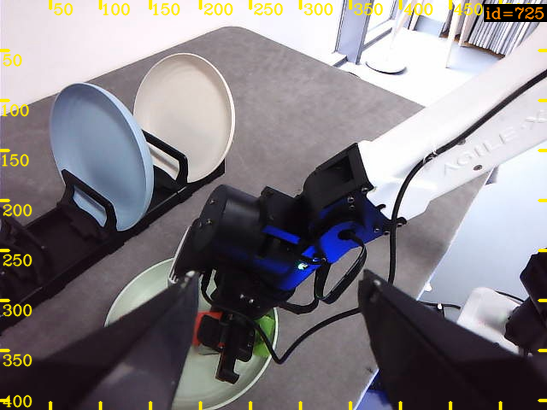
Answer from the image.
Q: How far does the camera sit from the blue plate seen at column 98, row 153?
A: about 0.564 meters
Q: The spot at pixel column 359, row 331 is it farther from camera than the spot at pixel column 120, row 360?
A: yes
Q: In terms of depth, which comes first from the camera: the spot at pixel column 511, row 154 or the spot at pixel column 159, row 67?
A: the spot at pixel column 511, row 154
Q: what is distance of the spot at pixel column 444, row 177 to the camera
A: about 0.297 meters
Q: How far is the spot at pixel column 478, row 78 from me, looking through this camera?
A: about 0.275 meters
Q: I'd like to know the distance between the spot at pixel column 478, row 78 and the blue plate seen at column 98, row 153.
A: about 0.495 meters
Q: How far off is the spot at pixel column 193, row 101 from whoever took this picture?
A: about 0.636 meters
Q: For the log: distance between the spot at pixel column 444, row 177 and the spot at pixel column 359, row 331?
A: about 0.277 meters
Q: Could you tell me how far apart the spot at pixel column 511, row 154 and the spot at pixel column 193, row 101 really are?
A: about 0.490 meters
